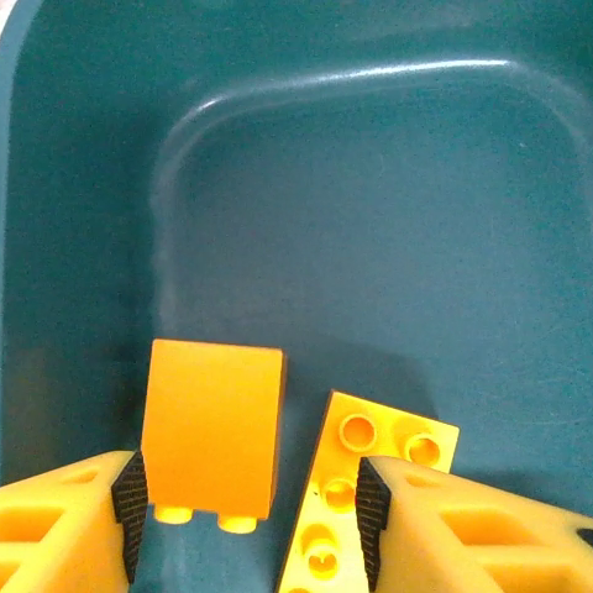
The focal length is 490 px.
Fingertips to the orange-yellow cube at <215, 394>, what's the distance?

0.027m

